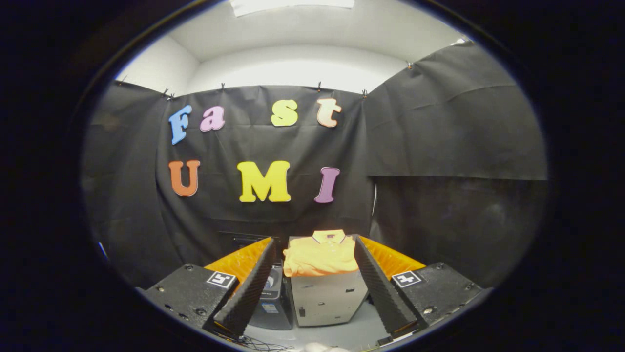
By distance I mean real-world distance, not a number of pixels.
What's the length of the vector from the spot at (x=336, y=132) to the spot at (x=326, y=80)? That's roughly 0.546m.
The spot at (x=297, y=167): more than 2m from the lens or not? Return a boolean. False
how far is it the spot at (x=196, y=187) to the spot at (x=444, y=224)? The distance is about 1.561m.
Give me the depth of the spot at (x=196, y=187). 0.917m, roughly.
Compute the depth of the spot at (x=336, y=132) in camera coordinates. 1.104m, roughly.
